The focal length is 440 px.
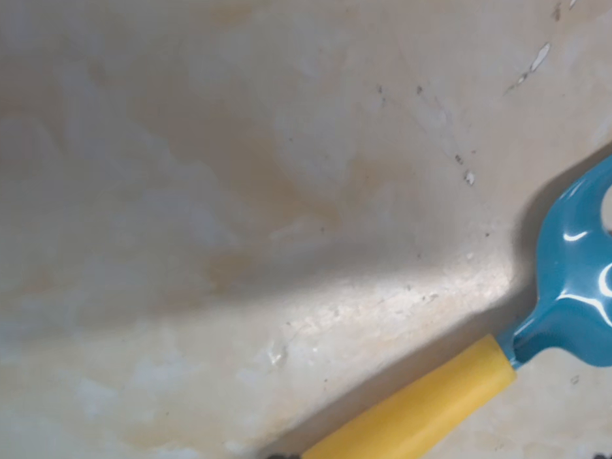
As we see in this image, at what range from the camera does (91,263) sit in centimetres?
15.5

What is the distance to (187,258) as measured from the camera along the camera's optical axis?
0.500ft

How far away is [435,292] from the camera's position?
14.8cm

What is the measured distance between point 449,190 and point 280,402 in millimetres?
91

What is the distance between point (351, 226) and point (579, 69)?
90mm

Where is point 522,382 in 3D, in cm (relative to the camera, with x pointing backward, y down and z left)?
(-15.4, 5.6, -8.2)

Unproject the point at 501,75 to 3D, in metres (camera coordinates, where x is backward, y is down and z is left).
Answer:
(-0.127, -0.046, -0.062)

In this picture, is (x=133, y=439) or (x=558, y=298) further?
(x=133, y=439)

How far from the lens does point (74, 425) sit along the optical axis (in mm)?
170

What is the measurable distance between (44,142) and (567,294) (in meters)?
0.168

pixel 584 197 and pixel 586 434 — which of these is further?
pixel 586 434

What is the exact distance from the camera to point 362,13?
5.02 inches

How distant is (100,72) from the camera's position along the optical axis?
0.140m

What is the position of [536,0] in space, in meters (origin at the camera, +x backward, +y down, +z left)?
(-0.120, -0.067, -0.070)

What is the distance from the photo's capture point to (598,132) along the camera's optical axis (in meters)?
0.128

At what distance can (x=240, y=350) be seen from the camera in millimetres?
159

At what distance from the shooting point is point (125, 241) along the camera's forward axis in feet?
0.500

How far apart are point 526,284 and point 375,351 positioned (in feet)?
0.192

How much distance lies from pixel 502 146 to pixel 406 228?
4.1 cm
